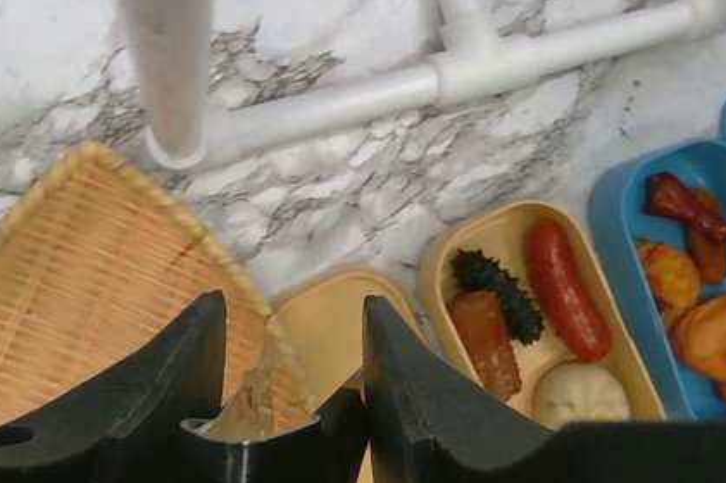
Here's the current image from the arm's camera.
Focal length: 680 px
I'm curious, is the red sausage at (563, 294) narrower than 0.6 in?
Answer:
no
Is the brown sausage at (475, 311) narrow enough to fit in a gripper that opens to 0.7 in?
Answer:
no
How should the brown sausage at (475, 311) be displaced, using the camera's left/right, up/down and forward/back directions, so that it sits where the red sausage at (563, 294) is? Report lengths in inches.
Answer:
right 2.3, up 0.3, forward 0.7
